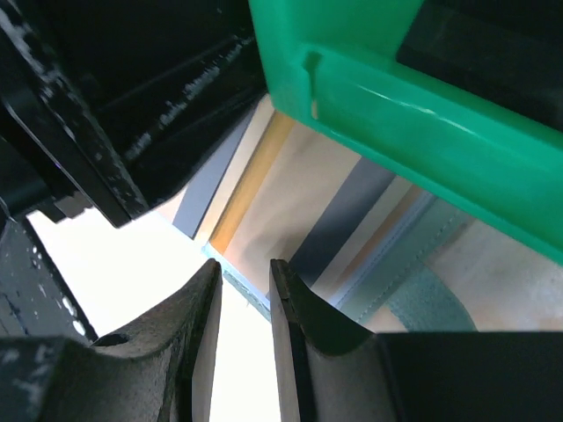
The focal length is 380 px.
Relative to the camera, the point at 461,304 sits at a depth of 12.9 cm.
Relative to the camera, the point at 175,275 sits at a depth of 19.2 cm.
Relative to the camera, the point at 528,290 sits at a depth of 11.9 cm.
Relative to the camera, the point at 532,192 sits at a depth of 8.1 cm.
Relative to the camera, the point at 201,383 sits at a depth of 9.2 cm.
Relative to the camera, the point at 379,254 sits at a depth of 14.0 cm.
